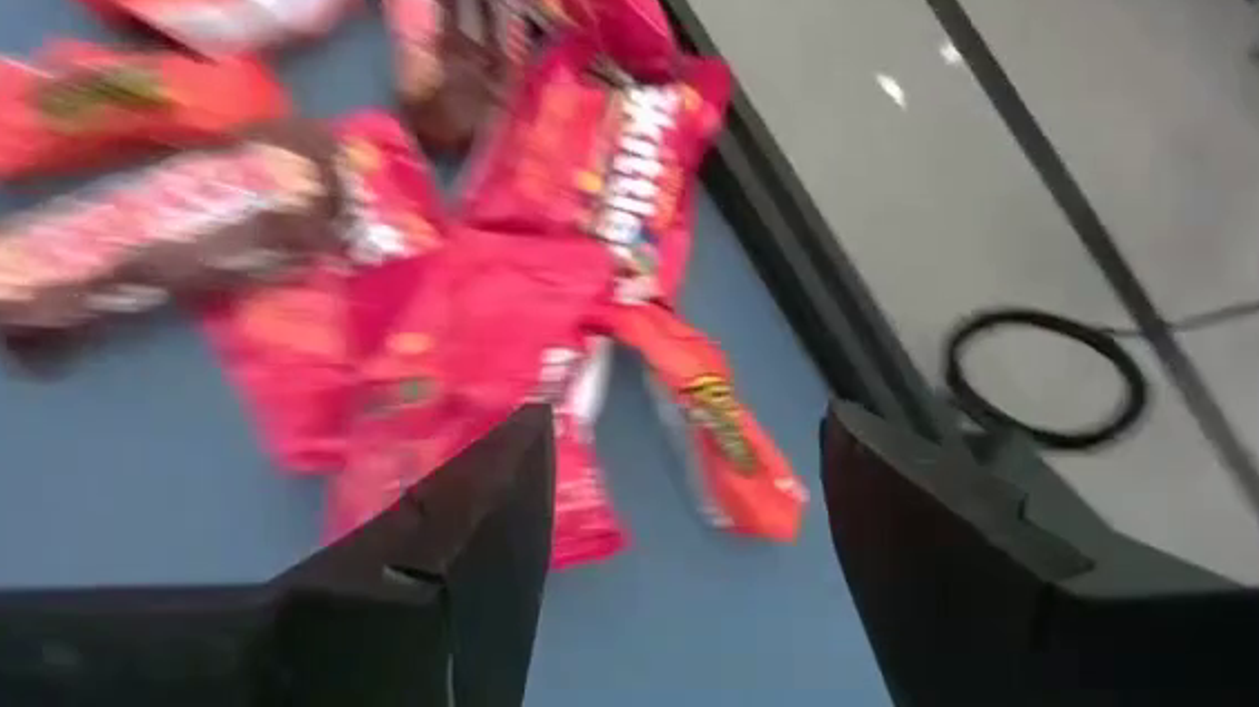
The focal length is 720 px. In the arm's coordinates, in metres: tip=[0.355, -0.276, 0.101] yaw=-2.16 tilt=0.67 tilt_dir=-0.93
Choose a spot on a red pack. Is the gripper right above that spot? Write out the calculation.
Red pack: at (65, 112)
Spot straight below the gripper: (574, 463)
Error right in the picture ≈ -0.130 m
Error up in the picture ≈ 0.081 m
Picture right, in the arm's axes = (cos(yaw), sin(yaw)) = (cos(-2.16), sin(-2.16)) = (-0.556, -0.831)
Picture up, in the arm's axes = (-sin(yaw), cos(yaw)) = (0.831, -0.556)
Move = error right * picture right + error up * picture up = -0.130 * (-0.556, -0.831) + 0.081 * (0.831, -0.556) = (0.140, 0.063) m
Target = tip + move = (0.355, -0.276) + (0.140, 0.063) = (0.495, -0.213) m
Distance to move = sqrt(0.140^2 + 0.063^2) = 0.154 m
Lined up (within 0.02 m)? 0.154 >= 0.02, so no
